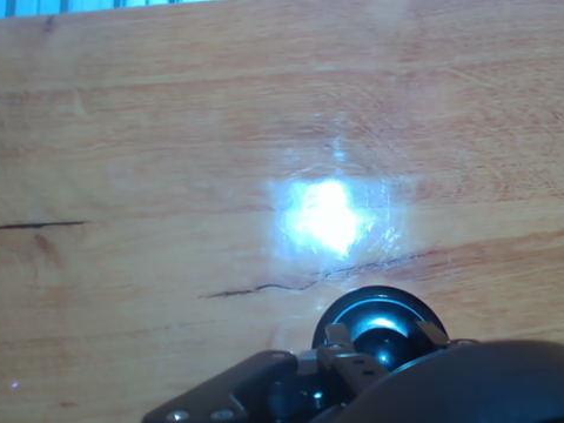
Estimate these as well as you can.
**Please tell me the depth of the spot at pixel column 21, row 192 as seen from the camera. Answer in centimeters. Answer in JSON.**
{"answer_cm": 40.3}

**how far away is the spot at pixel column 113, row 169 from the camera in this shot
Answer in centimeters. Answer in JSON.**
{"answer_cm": 39.8}

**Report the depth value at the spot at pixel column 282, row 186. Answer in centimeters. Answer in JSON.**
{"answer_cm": 38.1}

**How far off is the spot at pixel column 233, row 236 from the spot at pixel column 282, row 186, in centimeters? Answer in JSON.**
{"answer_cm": 5.1}

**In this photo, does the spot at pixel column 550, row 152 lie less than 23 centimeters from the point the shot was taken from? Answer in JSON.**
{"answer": false}

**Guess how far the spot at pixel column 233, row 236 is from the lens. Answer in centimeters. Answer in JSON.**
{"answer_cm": 37.9}

